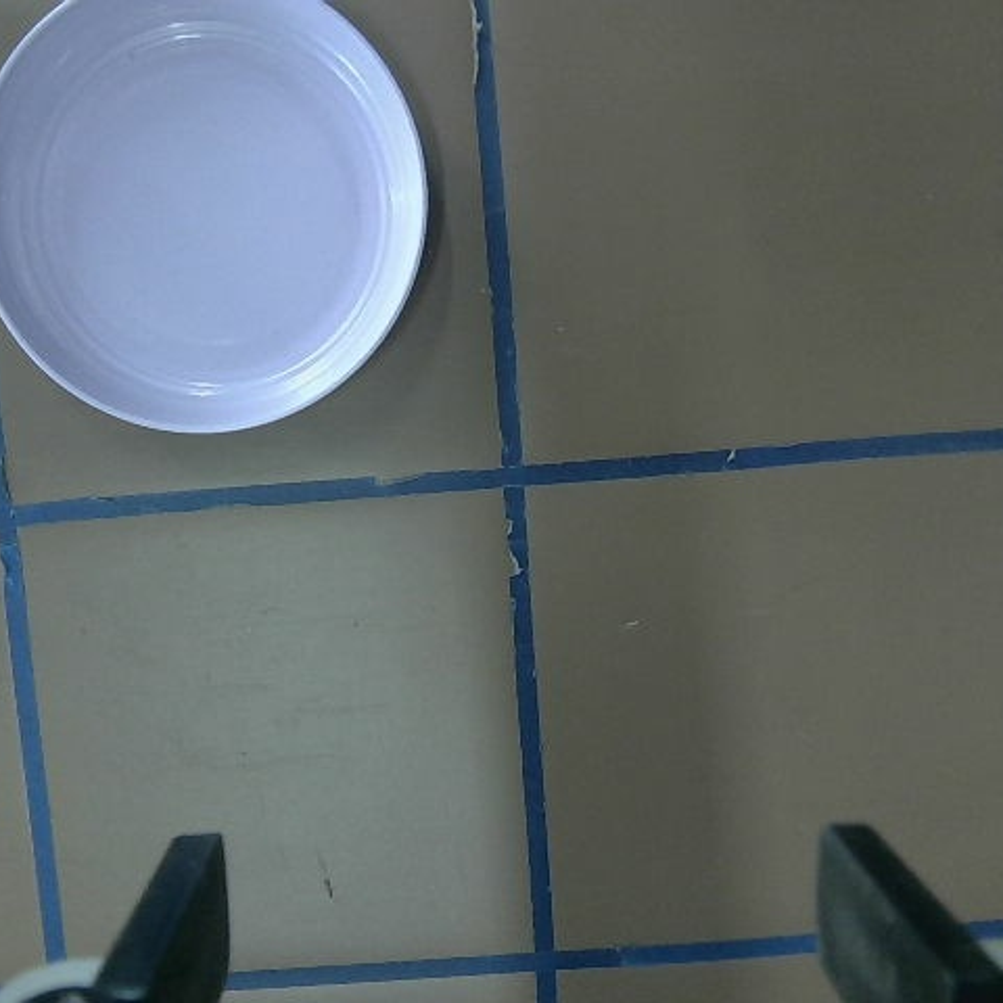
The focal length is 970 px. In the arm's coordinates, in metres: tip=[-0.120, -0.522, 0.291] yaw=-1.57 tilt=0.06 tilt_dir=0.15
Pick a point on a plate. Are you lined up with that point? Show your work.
Plate: pixel (195, 187)
Spot straight below the gripper: (478, 593)
Error right in the image ≈ -0.125 m
Error up in the image ≈ 0.191 m
Image right, in the arm's axes = (cos(yaw), sin(yaw)) = (cos(-1.57), sin(-1.57)) = (0.001, -1.000)
Image up, in the arm's axes = (-sin(yaw), cos(yaw)) = (1.000, 0.001)
Move = error right * image right + error up * image up = -0.125 * (0.001, -1.000) + 0.191 * (1.000, 0.001) = (0.191, 0.125) m
New position = tip + move = (-0.120, -0.522) + (0.191, 0.125) = (0.071, -0.397) m
Distance to move = sqrt(0.191^2 + 0.125^2) = 0.228 m
Lined up (within 0.02 m)? 0.228 >= 0.02, so no
